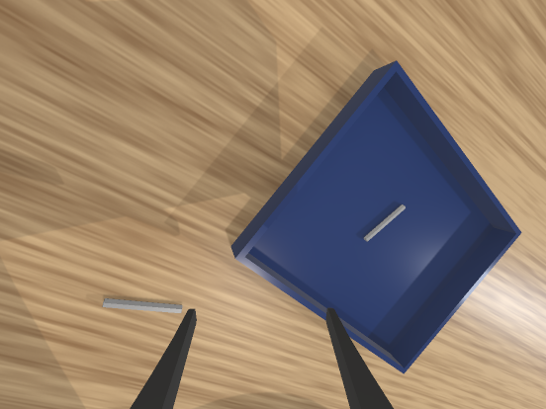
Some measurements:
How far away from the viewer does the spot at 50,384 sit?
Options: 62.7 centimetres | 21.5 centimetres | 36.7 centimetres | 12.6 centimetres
12.6 centimetres

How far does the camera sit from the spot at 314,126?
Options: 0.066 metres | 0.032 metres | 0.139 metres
0.139 metres

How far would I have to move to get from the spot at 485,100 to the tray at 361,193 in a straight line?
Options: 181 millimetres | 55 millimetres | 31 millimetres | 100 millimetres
100 millimetres

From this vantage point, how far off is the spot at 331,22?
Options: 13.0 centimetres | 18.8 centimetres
13.0 centimetres

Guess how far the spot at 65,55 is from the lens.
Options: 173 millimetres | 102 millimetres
102 millimetres

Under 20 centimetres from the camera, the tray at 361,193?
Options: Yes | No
Yes

